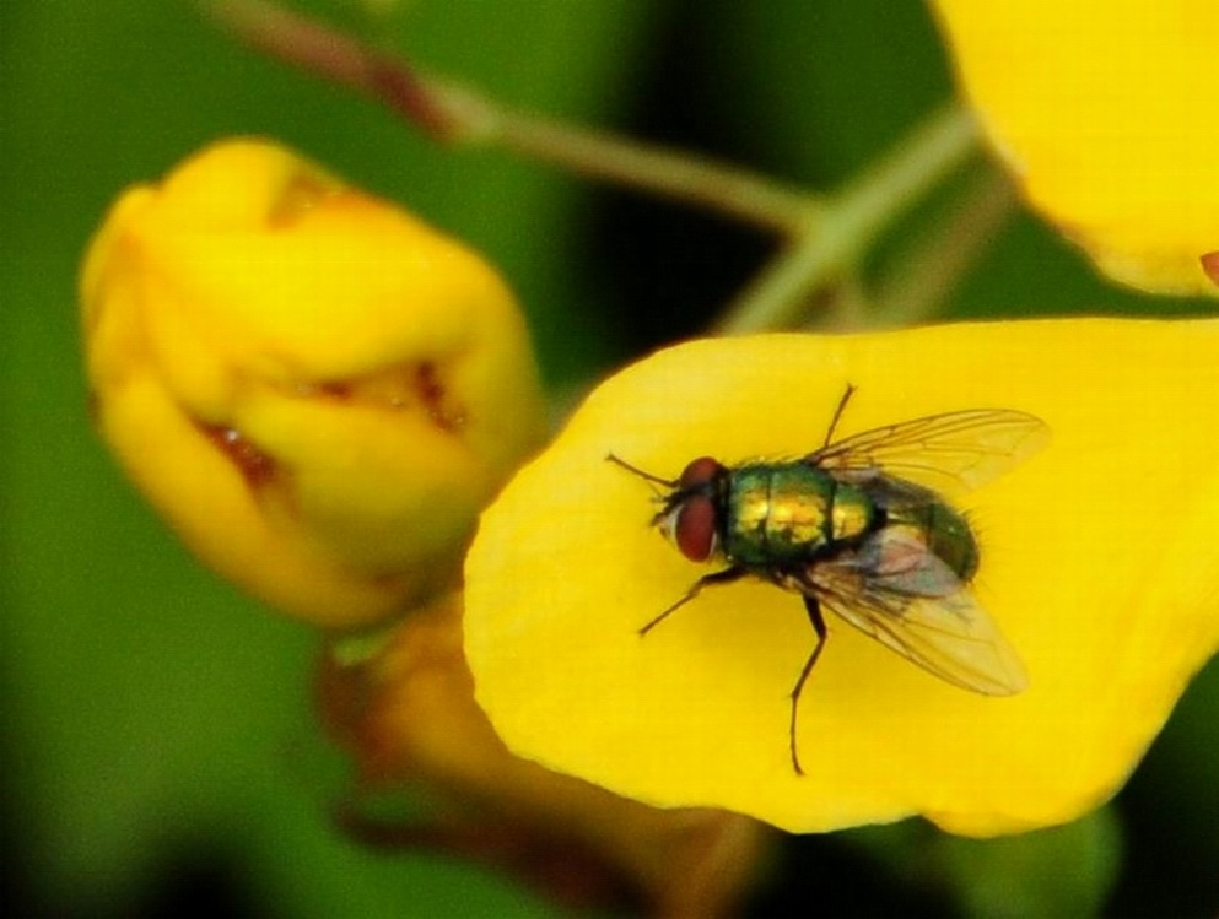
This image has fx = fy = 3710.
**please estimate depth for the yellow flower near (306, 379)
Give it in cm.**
Close to 10.7 cm.

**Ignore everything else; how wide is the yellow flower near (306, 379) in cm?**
1.2 cm, roughly.

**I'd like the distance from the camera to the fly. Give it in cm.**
The fly sits about 10.5 cm away.

